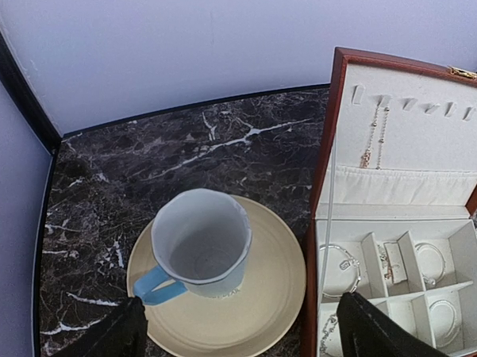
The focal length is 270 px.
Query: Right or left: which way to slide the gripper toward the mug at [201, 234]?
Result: Left for the mug at [201, 234].
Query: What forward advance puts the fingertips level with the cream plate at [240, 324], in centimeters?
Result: I'd say 10.7 centimeters.
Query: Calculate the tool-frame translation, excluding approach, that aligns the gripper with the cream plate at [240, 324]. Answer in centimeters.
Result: Go 0.1 centimeters to the right and 17.4 centimeters down.
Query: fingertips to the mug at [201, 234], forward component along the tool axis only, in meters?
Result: Still 0.156 meters.
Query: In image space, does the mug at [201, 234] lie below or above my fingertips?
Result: The mug at [201, 234] appears above the fingertips in the camera image.
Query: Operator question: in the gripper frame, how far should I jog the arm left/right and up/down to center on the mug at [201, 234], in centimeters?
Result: The in-plane displacement from the gripper axis to the mug at [201, 234] amounts to 3.9 centimeters to the left and 8.4 centimeters down.
